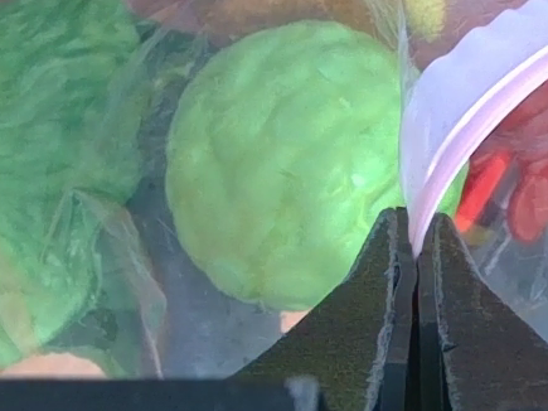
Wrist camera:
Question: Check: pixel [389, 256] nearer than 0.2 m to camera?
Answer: yes

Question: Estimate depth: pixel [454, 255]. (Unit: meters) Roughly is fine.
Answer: Pixel [454, 255] lies at roughly 0.12 m from the camera.

